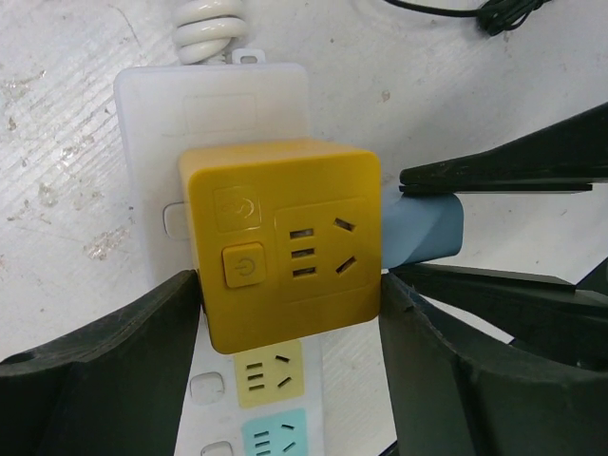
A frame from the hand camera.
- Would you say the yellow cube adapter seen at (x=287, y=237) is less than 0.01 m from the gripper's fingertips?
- Nope
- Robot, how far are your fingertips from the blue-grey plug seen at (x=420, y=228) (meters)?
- 0.054 m
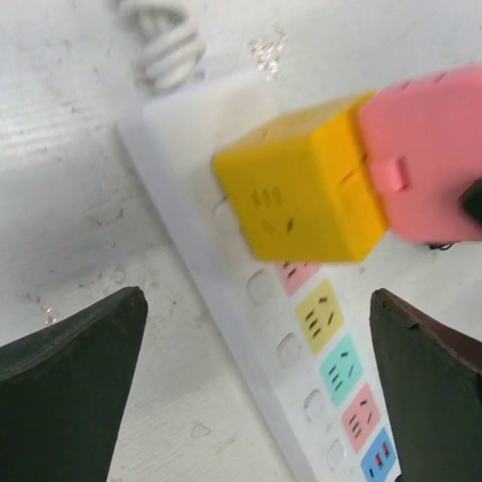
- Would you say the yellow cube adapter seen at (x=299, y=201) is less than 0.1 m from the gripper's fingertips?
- Yep
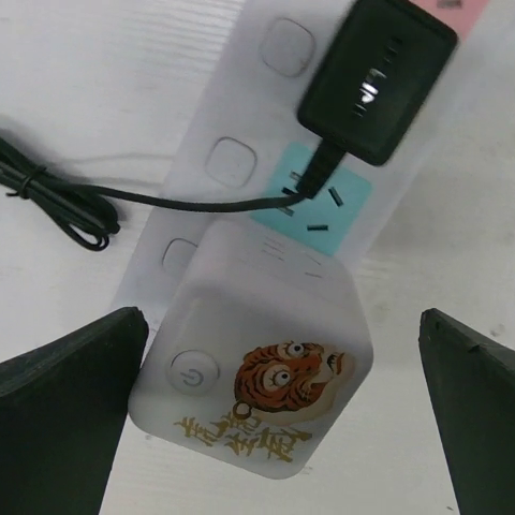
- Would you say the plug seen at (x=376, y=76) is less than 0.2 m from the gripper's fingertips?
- Yep
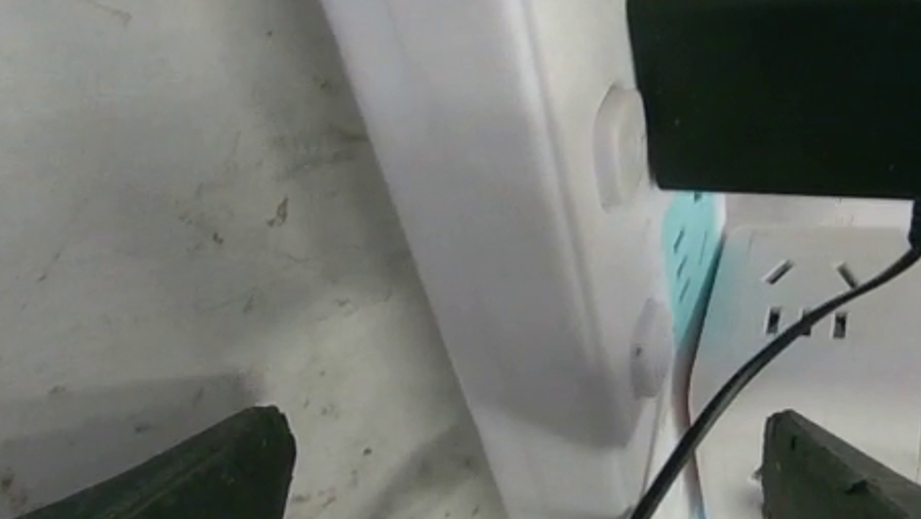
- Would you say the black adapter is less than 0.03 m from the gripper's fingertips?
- Nope
